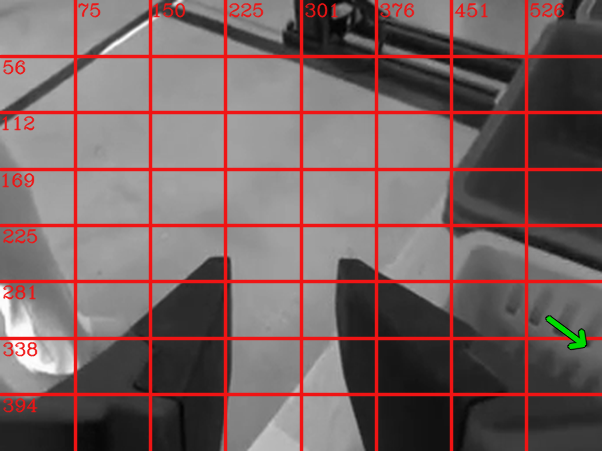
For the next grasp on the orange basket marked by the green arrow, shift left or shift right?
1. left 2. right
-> 2
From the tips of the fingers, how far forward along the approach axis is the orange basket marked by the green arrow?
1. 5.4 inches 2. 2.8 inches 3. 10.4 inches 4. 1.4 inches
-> 4
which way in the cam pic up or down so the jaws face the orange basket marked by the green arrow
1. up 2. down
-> 2
